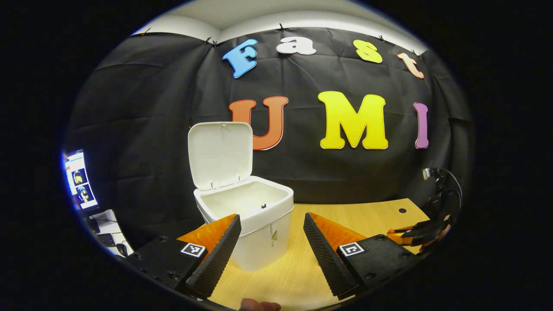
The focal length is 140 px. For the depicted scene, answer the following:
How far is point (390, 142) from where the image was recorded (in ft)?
1.561

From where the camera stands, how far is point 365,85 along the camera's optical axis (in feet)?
1.533

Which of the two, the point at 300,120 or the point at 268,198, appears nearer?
the point at 268,198

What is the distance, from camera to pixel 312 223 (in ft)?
0.375

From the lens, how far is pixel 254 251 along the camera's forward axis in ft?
0.768

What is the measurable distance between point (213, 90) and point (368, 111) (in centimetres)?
80.4

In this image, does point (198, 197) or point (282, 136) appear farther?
point (282, 136)

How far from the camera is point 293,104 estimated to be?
1.895 ft

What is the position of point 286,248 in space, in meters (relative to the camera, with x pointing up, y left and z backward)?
(-0.319, -0.032, -0.347)

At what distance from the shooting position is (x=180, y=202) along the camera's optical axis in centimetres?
63.4

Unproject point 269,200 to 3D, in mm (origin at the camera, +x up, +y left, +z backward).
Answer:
(-136, 19, -384)

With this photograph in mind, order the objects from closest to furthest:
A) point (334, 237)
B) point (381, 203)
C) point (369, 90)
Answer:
point (334, 237) < point (369, 90) < point (381, 203)

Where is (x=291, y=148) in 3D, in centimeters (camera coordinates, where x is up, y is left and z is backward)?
(5.2, -6.9, -61.3)

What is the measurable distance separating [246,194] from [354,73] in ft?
2.517

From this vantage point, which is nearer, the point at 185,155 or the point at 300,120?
the point at 300,120

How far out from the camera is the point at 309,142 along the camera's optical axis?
0.584 m

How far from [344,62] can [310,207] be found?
86.8 centimetres

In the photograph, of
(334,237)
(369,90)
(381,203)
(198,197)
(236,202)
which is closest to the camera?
(334,237)

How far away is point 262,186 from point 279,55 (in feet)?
2.406

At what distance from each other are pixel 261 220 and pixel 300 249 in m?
0.291

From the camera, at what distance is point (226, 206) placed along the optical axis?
0.363 m

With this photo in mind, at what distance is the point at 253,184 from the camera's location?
1.345ft

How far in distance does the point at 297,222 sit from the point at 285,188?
31.3 centimetres
